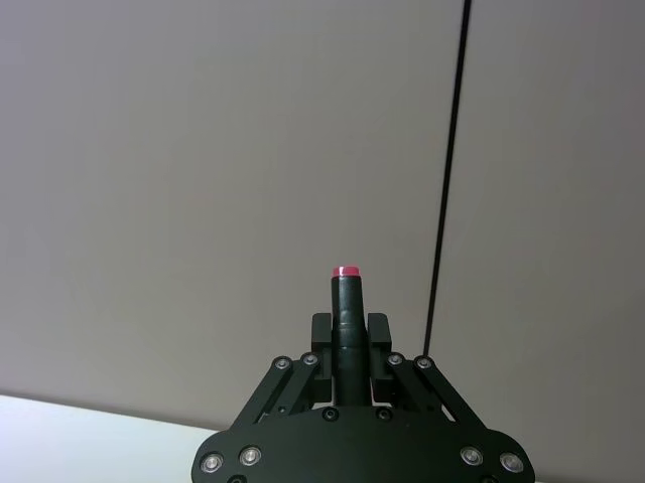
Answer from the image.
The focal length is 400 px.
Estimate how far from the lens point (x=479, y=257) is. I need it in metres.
I'd estimate 0.266 metres.
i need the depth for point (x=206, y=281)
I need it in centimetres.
Maybe 31.7 centimetres.
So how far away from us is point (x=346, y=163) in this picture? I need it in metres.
The depth is 0.256 metres.
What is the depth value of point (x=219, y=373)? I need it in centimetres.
35.9 centimetres or so.
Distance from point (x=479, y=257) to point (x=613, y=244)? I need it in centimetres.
It comes to 7.9 centimetres.
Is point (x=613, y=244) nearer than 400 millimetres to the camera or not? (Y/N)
Y.
